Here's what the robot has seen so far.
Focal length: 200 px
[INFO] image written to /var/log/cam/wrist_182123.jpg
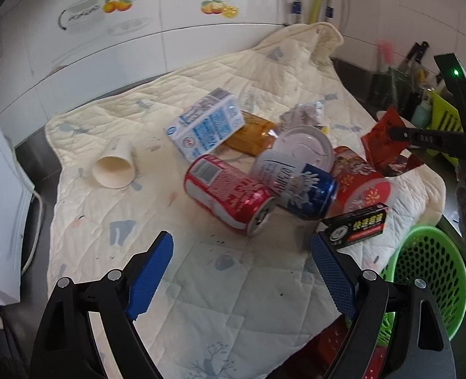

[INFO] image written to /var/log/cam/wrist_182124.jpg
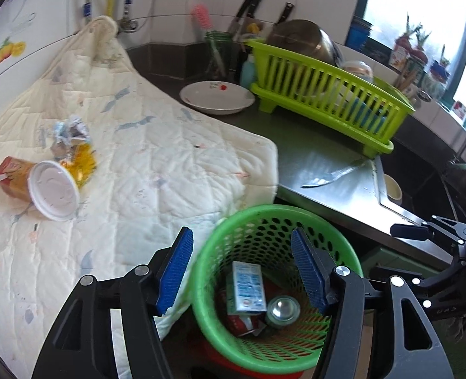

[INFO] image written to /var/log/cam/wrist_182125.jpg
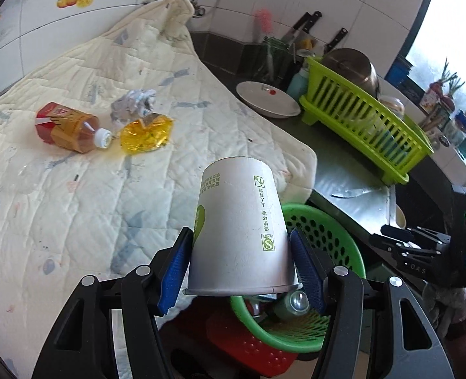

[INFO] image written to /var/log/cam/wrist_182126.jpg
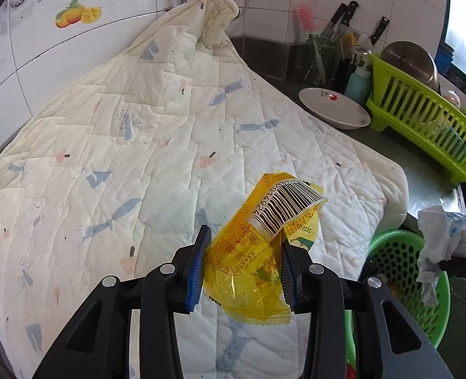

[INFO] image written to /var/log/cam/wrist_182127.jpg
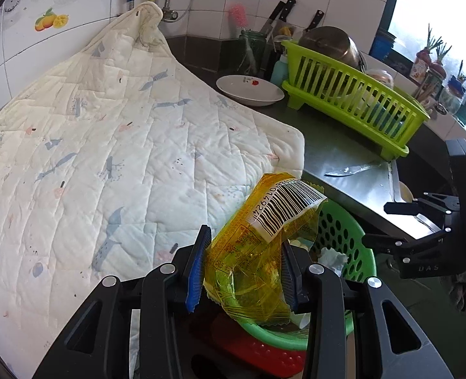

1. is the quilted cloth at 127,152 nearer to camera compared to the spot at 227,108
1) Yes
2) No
1) Yes
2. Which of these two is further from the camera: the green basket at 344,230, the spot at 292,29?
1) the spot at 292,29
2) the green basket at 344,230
1) the spot at 292,29
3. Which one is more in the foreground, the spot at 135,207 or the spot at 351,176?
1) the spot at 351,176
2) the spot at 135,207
2) the spot at 135,207
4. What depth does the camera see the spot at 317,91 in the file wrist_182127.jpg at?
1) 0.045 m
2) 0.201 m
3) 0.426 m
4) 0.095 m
3) 0.426 m
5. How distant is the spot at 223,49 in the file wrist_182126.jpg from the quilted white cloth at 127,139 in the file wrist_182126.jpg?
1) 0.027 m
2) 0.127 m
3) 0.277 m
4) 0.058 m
3) 0.277 m
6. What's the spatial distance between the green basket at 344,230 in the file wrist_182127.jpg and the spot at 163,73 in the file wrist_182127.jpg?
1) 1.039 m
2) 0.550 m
2) 0.550 m
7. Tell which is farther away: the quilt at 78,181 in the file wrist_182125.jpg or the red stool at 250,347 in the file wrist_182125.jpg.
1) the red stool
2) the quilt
1) the red stool
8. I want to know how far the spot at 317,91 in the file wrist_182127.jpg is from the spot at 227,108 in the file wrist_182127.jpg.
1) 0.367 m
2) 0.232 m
2) 0.232 m
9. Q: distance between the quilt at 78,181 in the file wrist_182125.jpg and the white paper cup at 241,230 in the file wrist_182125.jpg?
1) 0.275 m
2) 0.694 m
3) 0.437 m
1) 0.275 m
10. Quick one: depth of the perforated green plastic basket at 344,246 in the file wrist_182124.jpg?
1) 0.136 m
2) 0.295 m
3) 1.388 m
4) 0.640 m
2) 0.295 m
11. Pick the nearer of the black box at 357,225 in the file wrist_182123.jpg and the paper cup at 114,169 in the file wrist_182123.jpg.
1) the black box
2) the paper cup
1) the black box
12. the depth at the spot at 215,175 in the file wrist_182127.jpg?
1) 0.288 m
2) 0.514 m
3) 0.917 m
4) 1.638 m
1) 0.288 m
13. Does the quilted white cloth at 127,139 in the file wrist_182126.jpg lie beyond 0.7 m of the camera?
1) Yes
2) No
2) No
